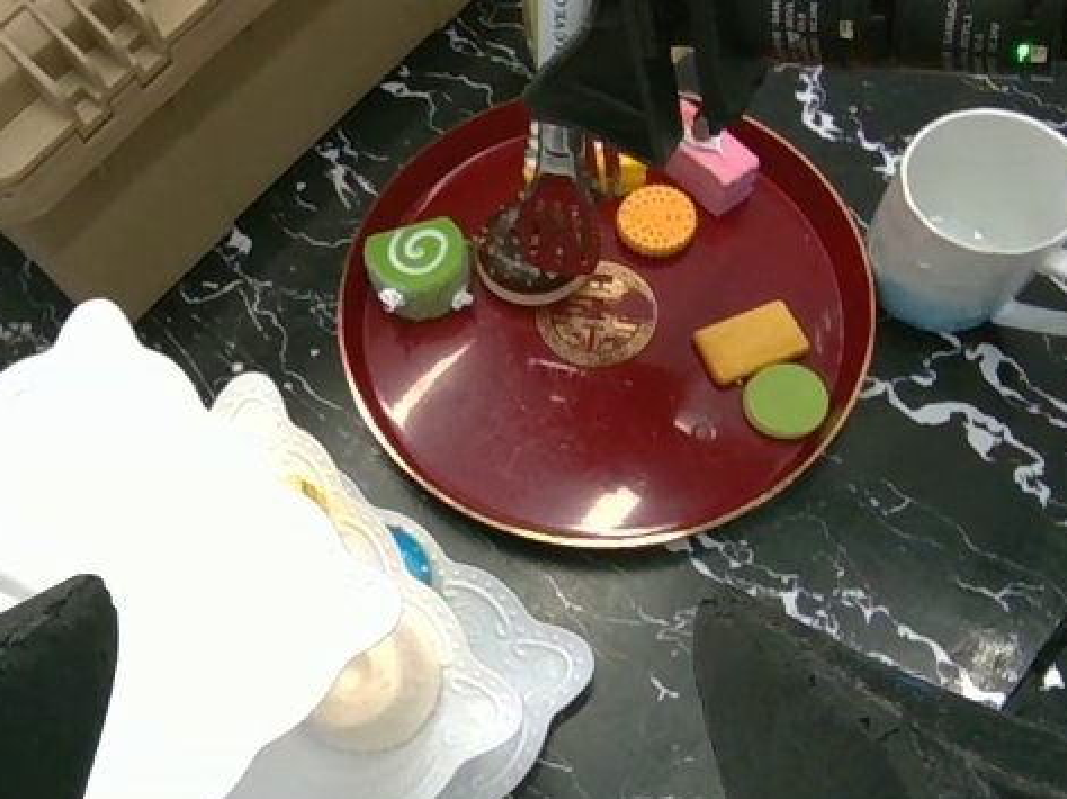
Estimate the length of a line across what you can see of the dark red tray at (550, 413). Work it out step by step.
Real size ≈ 30.1 cm
Edges: (341, 311), (871, 347)
Size in pixels = √((871 - 341)² + (347 - 311)²) = 531 px
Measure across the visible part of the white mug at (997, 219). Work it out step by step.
Real size ≈ 10.9 cm
Edges: (994, 323), (1002, 111)
Size in pixels = √((1002 - 994)² + (323 - 111)²) = 212 px
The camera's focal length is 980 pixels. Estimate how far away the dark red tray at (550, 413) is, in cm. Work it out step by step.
Distance from the camera = focal length · real size / size in pixels = 980 · 30.1 / 531 = 55.6 cm
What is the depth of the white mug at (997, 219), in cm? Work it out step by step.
Distance from the camera = focal length · real size / size in pixels = 980 · 10.9 / 212 = 50.4 cm
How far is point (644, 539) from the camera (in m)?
0.509
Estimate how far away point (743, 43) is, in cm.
34.5
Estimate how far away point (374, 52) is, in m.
0.628
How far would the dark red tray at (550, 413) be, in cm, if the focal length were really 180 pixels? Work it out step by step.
Distance from the camera = focal length · real size / size in pixels = 180 · 30.1 / 531 = 10.2 cm
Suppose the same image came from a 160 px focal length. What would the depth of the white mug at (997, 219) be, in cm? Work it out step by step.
Distance from the camera = focal length · real size / size in pixels = 160 · 10.9 / 212 = 8.2 cm
